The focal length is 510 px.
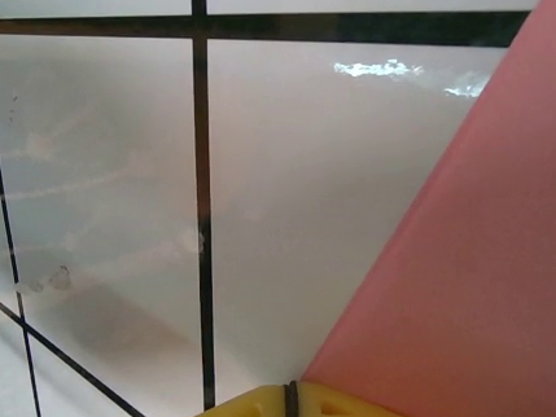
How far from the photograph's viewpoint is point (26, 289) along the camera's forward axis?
172mm

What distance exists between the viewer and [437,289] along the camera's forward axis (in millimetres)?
70

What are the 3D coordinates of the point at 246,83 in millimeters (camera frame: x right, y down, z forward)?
(-5, -21, 85)

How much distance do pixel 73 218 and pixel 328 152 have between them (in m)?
0.088

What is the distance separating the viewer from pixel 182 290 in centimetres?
11.1

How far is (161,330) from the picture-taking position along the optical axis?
4.75 inches

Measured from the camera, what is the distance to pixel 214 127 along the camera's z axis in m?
0.093

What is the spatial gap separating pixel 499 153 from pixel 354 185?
0.84 inches

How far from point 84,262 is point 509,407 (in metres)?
0.111

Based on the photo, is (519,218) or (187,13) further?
(187,13)

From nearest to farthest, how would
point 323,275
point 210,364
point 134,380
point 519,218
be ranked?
1. point 519,218
2. point 323,275
3. point 210,364
4. point 134,380

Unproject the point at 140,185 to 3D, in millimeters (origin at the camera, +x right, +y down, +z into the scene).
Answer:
(-30, -5, 113)

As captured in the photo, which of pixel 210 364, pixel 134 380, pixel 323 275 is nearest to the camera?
pixel 323 275

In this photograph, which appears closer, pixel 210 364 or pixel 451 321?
pixel 451 321

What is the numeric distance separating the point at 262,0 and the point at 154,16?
0.090 feet

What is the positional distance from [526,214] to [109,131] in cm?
8.9

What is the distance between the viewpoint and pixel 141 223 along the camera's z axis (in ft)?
0.380

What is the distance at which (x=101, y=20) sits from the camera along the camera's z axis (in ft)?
0.356

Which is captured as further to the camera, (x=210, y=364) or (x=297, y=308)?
(x=210, y=364)

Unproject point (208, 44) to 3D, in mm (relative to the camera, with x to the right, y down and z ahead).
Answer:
(-12, -28, 89)

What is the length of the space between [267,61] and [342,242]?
3.1 cm

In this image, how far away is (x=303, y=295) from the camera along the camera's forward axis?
0.087 metres

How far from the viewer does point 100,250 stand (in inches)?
5.18
